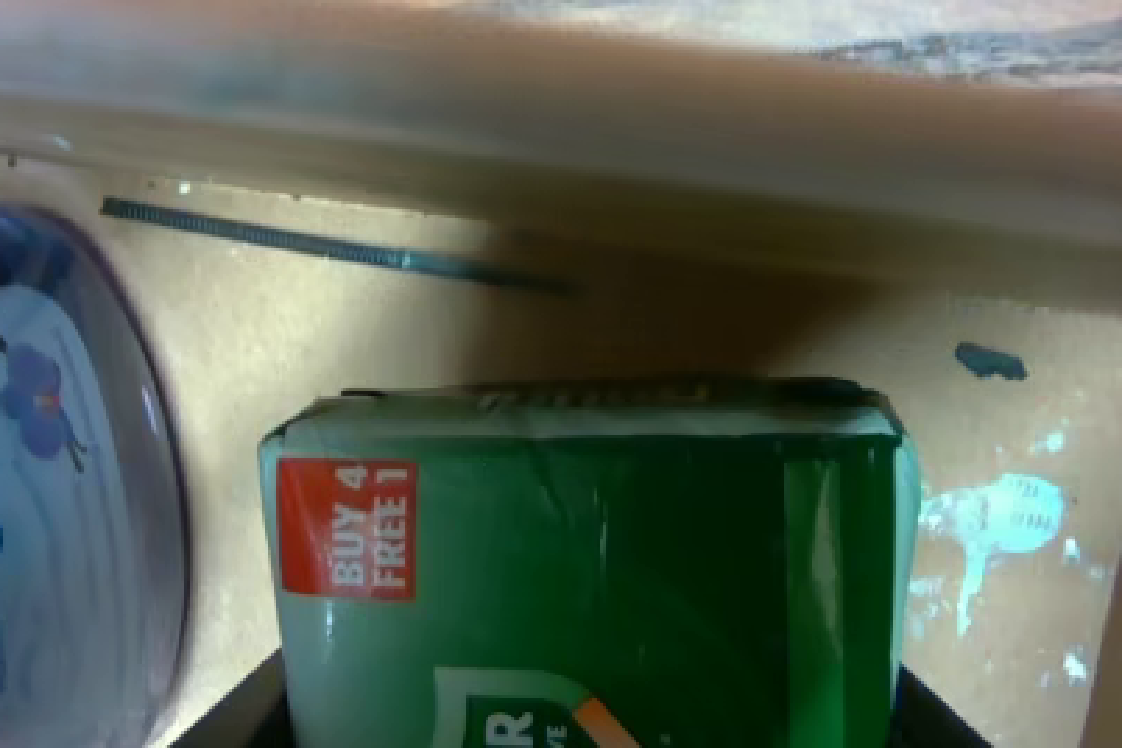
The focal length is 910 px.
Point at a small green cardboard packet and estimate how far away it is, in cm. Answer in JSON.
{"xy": [593, 562], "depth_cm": 6.8}
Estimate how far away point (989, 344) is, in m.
0.120
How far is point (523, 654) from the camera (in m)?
0.069
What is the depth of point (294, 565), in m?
0.071
